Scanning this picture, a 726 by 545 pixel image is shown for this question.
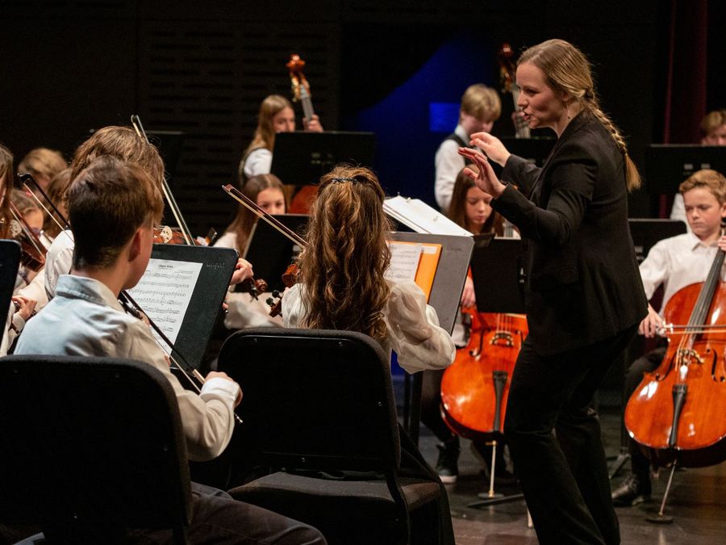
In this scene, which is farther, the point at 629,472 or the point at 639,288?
the point at 629,472

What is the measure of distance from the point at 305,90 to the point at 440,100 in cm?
259

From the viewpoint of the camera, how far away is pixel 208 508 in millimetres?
3900

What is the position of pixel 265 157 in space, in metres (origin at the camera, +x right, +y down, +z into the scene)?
(-0.53, -0.63, 11.77)

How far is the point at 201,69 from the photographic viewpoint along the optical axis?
45.4ft

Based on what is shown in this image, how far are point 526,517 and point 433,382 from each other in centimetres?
144

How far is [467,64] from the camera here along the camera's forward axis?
14.7 meters

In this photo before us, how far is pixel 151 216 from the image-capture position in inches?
152

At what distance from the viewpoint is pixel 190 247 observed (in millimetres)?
5193

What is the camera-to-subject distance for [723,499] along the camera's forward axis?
8.26m

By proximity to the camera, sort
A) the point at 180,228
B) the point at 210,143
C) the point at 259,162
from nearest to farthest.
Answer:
the point at 180,228, the point at 259,162, the point at 210,143

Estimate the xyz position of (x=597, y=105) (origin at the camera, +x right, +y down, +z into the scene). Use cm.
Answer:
(64, -45, 590)

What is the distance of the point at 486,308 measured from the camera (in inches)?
310

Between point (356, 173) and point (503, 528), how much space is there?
2.56 m

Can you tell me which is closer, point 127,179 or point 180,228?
point 127,179

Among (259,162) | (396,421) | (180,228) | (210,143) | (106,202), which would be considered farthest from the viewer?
(210,143)

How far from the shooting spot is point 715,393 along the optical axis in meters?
7.38

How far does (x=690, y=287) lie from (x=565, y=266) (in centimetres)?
257

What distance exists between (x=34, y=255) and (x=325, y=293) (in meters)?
2.35

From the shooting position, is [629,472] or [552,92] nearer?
[552,92]

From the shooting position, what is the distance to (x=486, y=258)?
309 inches

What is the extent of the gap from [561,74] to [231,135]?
27.5 feet

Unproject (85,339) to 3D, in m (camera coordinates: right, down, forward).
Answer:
(-0.47, 0.11, 3.65)
